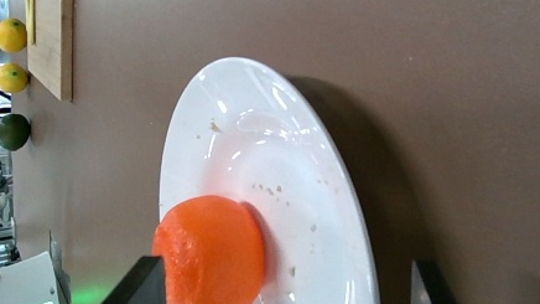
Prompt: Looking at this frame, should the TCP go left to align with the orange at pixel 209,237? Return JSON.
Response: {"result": true}

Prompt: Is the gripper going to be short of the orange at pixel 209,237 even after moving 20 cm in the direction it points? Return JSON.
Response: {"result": false}

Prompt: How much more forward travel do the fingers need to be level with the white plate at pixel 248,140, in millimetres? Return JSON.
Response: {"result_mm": 136}

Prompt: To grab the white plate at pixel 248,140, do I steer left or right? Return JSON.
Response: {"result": "left"}

